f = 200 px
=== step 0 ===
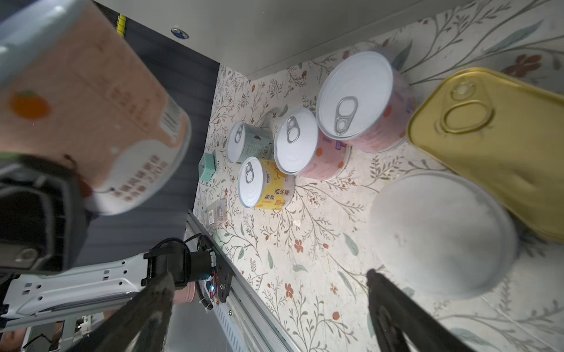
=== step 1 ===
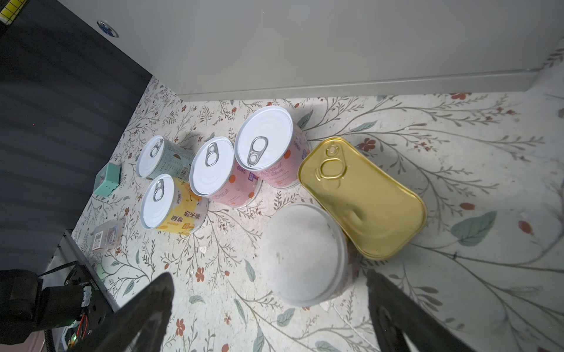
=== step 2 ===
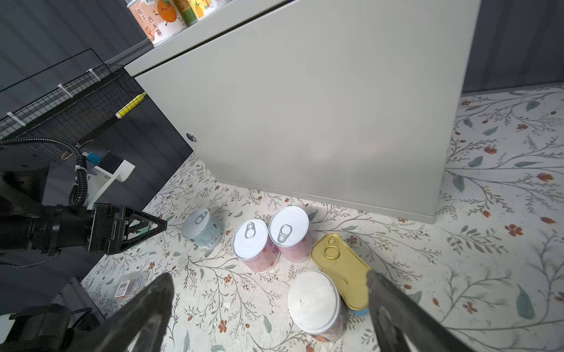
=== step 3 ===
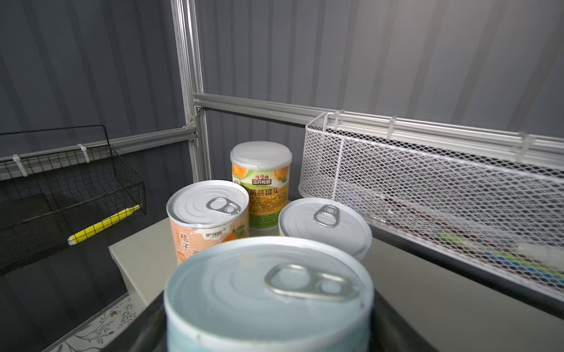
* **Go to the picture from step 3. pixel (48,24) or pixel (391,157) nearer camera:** pixel (391,157)
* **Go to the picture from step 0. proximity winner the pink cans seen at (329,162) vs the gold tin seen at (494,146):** gold tin
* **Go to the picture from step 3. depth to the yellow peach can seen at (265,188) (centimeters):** 22.5
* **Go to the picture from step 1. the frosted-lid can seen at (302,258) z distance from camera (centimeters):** 13.6
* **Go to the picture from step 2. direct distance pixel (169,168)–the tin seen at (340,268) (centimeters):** 77.3
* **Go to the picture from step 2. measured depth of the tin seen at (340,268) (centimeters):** 28.3
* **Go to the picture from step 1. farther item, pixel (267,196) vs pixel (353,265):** pixel (267,196)
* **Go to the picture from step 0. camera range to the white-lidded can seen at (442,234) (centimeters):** 10.5
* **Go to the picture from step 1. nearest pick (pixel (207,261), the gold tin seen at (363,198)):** gold tin seen at (363,198)
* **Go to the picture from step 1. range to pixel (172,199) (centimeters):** 26.1
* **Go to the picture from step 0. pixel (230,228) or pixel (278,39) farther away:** pixel (230,228)
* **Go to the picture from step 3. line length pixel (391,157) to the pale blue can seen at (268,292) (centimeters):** 21.6
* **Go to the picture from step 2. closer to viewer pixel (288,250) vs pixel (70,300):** pixel (288,250)
